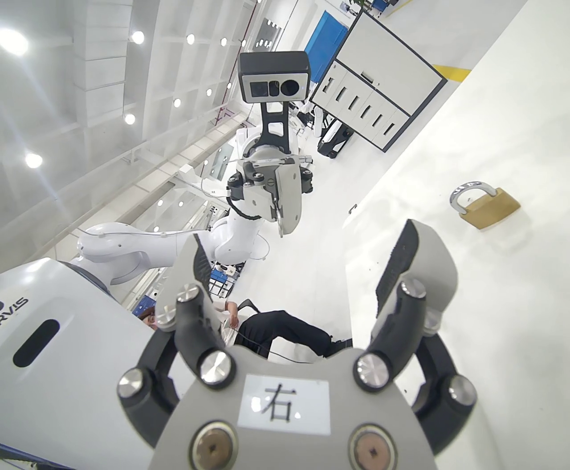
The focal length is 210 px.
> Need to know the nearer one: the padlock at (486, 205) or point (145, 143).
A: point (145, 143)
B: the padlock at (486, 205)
B
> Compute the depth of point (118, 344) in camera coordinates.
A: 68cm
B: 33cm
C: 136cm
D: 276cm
B
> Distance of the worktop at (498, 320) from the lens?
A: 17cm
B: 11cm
A
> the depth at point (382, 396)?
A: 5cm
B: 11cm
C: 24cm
A
